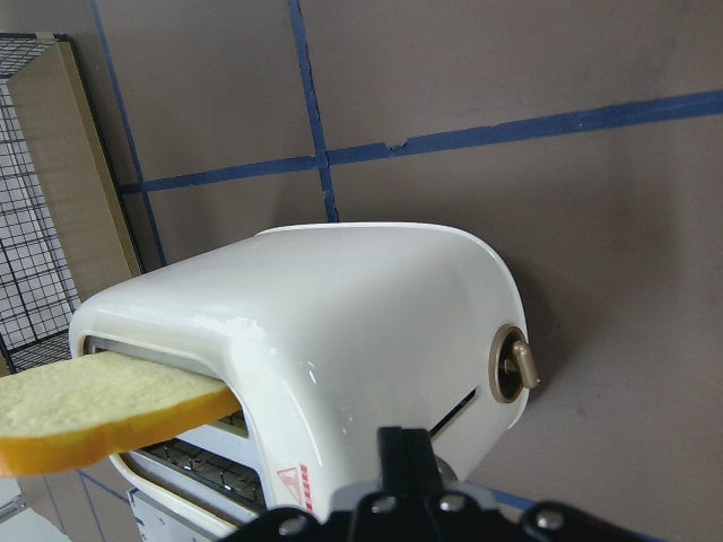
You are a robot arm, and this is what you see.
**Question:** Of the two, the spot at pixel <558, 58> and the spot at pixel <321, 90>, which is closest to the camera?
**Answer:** The spot at pixel <558, 58>.

